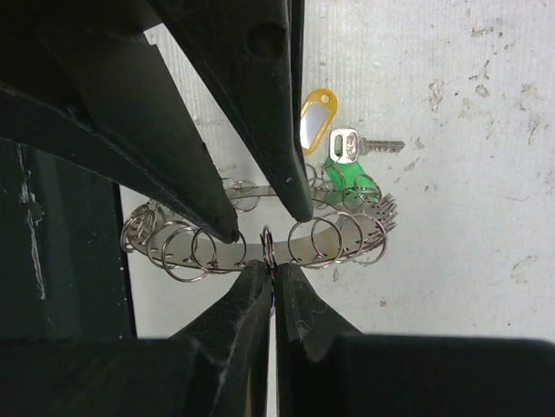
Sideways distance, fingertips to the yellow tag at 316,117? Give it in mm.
28 millimeters right
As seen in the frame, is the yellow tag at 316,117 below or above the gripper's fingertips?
above
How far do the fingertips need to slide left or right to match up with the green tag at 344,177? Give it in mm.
48 millimeters right
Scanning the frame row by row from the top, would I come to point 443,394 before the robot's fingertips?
no
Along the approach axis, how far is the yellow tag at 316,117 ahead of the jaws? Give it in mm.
148 millimeters
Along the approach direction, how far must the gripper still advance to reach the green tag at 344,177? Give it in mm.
122 millimeters
